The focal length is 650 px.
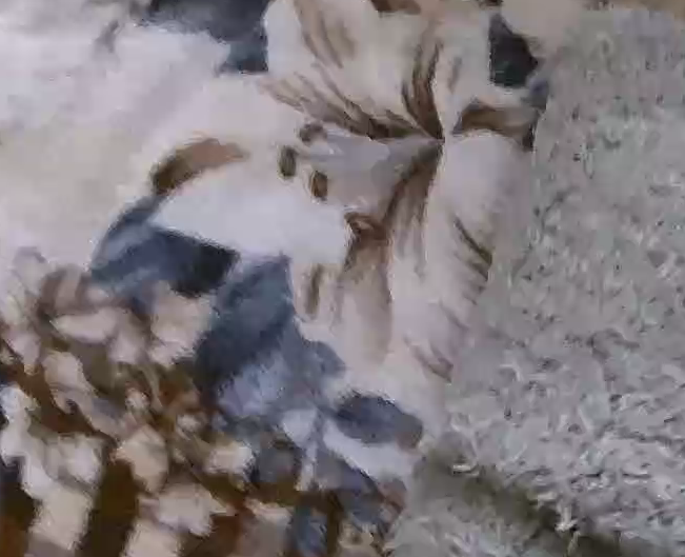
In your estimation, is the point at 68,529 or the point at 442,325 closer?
the point at 68,529

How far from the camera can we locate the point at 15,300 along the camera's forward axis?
177 millimetres

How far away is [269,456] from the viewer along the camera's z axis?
17.2cm

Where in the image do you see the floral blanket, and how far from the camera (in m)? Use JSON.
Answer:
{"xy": [42, 90], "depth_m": 0.204}

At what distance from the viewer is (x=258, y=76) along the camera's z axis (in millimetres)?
215

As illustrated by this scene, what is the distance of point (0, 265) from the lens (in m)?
0.180

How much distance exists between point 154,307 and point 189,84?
3.15 inches

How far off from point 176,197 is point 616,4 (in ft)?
0.684

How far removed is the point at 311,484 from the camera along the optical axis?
6.71 inches

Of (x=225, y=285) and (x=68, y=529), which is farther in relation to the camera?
(x=225, y=285)

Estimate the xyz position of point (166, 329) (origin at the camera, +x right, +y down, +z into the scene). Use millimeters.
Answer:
(-51, 13, 180)

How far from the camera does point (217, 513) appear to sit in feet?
0.538

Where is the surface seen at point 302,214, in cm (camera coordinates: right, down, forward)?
(-1.3, -2.0, 19.9)

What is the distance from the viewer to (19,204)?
0.618 feet

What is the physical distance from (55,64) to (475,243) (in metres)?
0.163

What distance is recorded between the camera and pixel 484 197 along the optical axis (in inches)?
8.27

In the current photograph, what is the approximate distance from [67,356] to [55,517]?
0.045 metres

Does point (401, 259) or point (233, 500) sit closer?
point (233, 500)
